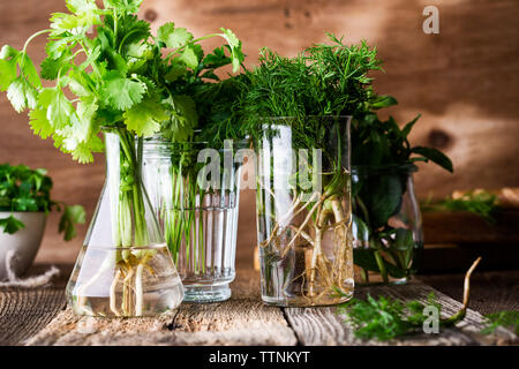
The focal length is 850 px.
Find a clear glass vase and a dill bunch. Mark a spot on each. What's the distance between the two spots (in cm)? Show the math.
Clear glass vase: pixel (125, 246), depth ≈ 62.7 cm
Dill bunch: pixel (308, 87), depth ≈ 64.3 cm
Offset in the image plane ≈ 18.1 cm
Depth offset = 64.3 − 62.7 = 1.6 cm
Total distance = √(offset in the image plane² + depth offset²) = √(18.1² + 1.6²) = 18.2 cm
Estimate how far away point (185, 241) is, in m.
0.690
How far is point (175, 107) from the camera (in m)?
0.648
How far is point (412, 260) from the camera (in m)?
0.773
